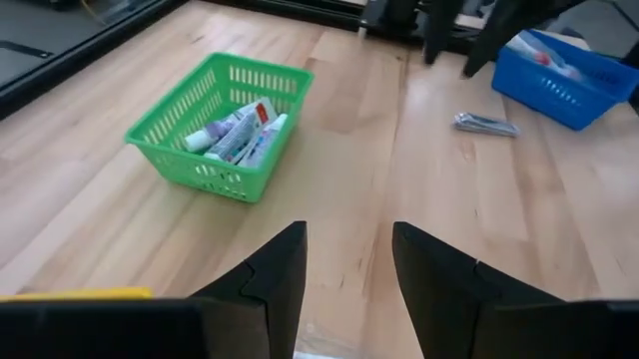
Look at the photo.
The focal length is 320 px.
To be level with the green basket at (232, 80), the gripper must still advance 27.3 cm.
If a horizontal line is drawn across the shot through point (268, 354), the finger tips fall above it.
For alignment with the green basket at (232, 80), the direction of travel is left.
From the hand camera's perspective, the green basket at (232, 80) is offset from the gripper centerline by 4.0 cm up.
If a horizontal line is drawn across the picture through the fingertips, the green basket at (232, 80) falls above it.
